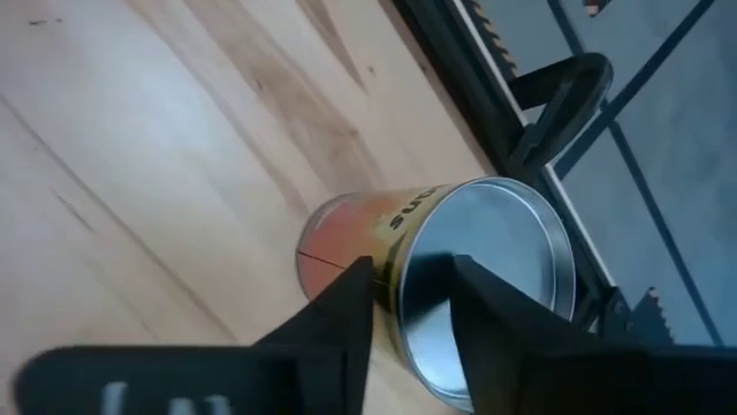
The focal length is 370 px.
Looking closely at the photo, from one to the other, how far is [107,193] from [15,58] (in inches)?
2.18

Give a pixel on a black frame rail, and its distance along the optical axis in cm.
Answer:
(519,127), 21.7 cm

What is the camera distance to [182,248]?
0.154 meters

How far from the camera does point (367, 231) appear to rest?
11.4cm

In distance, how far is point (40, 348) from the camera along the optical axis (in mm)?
134

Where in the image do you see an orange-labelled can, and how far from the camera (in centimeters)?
(507, 244), 11.1 centimeters

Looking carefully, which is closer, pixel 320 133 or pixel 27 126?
pixel 27 126

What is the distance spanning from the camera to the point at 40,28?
136mm

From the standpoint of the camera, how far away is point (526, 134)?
0.698 ft

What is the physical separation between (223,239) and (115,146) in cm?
5.5

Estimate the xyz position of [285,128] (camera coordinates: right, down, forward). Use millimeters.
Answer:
(-40, -37, 173)

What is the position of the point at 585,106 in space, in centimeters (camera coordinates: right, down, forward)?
(11.7, -5.5, 20.2)

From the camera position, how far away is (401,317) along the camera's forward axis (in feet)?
0.296

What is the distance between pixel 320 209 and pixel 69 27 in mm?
119

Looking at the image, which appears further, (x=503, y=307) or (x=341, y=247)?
(x=341, y=247)

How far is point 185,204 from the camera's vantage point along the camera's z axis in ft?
0.508

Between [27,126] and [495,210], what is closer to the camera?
[495,210]

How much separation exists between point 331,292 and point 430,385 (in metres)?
0.039

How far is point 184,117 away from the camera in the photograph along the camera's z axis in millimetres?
155
